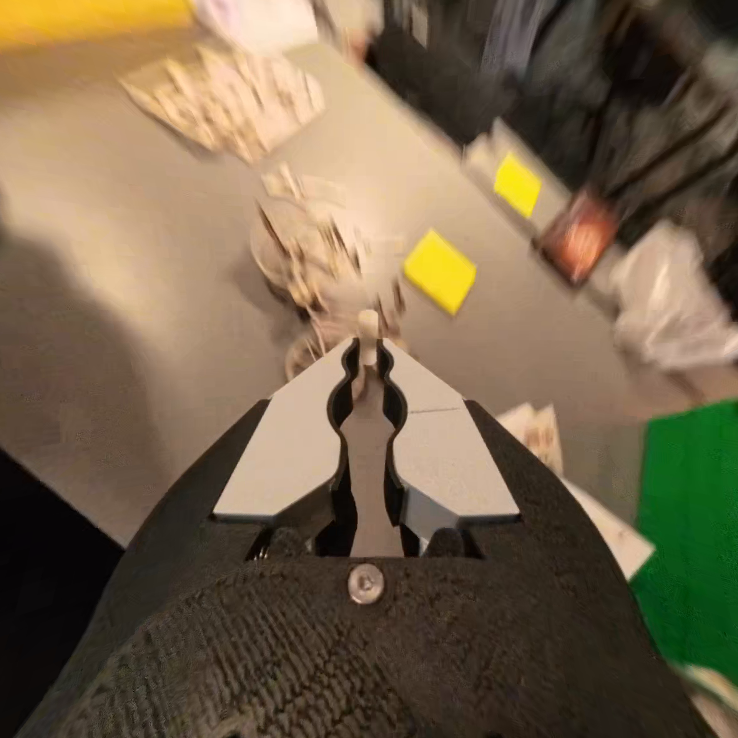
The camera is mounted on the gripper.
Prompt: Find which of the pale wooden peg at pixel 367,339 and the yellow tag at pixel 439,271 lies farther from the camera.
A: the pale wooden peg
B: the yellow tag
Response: B

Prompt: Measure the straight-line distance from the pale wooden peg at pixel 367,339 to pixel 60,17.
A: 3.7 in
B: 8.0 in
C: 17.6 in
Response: C

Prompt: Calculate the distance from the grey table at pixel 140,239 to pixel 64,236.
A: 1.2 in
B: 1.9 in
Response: B

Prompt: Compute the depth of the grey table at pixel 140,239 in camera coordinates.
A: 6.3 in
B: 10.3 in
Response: B

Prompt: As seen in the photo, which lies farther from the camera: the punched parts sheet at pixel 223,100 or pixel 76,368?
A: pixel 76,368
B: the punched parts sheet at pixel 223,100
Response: B

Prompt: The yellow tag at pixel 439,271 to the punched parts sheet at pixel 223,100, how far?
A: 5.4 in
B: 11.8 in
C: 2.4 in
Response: B

